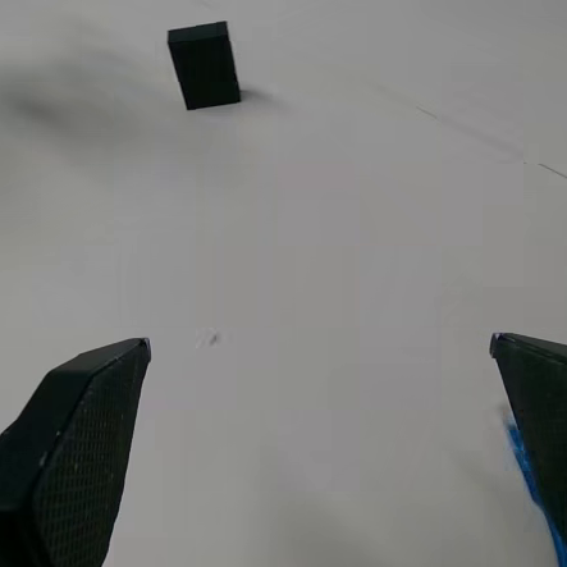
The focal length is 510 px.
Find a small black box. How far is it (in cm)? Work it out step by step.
Location: (199, 50)
Opposite edges: (177, 71), (234, 60)
Size in the image = √((234 − 177)² + (71 − 60)²) = 58 px
Actual size ≈ 4.4 cm
Distance from the camera = focal length × actual size / size in the image = 510 × 4.4 / 58 = 38.7 cm
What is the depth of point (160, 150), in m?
0.366
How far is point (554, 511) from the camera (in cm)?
8.1
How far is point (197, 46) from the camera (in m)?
0.364
